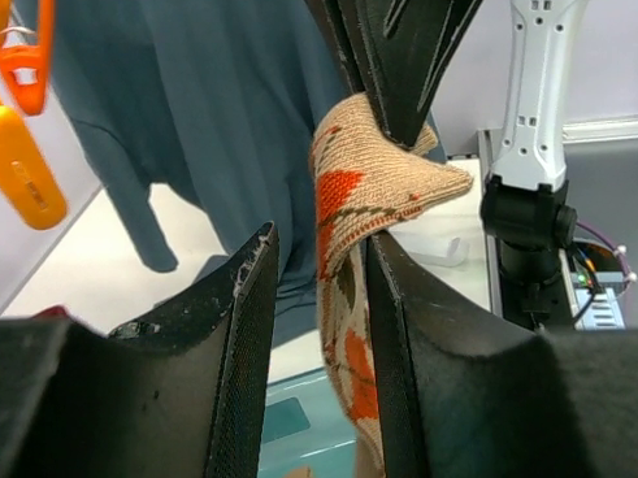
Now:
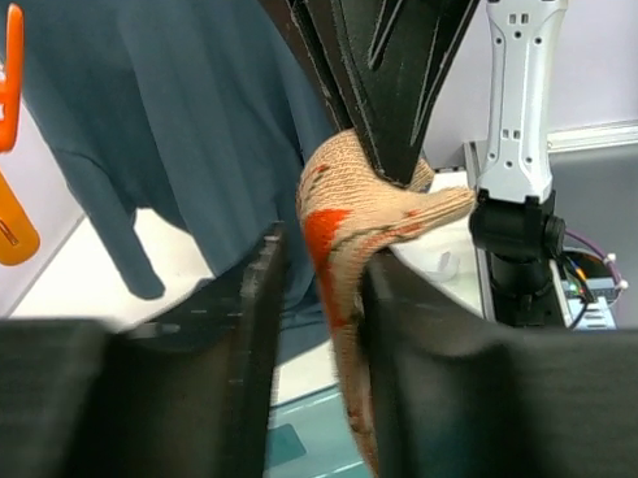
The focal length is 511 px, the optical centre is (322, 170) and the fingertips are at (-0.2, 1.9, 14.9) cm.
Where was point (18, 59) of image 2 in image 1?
[50, 25]
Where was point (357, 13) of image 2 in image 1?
out of view
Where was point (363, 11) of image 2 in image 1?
out of view
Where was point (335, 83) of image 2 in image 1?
[351, 49]
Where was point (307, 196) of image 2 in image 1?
[321, 157]
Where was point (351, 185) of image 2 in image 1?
[361, 143]
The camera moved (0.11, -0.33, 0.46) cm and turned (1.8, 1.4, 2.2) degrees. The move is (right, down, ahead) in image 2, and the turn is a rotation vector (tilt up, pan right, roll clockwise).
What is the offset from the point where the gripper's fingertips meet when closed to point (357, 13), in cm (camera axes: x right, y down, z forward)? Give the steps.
Same point in image 1: out of view, so can't triangulate
Depth by eye ~ 15.2 cm
Right of the camera = (x - centre x) * depth / focal length = (357 - 322) * 15.2 / 511 = 1.0 cm
Down from the camera = (y - centre y) * depth / focal length = (13 - 170) * 15.2 / 511 = -4.7 cm
Offset = (right, down, depth) - fingertips = (1.0, -4.7, 15.2) - (-0.2, 1.9, 14.9) = (1.2, -6.6, 0.3) cm
If I closed now, would that point be between the fingertips? no
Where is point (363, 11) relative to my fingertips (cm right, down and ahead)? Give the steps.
Same point in image 1: out of view, so can't triangulate
Depth by eye ~ 15.3 cm
Right of the camera = (x - centre x) * depth / focal length = (363 - 322) * 15.3 / 511 = 1.2 cm
Down from the camera = (y - centre y) * depth / focal length = (11 - 170) * 15.3 / 511 = -4.8 cm
Offset = (right, down, depth) - fingertips = (1.2, -4.8, 15.3) - (-0.2, 1.9, 14.9) = (1.4, -6.7, 0.4) cm
If I closed now, would that point be between the fingertips? no
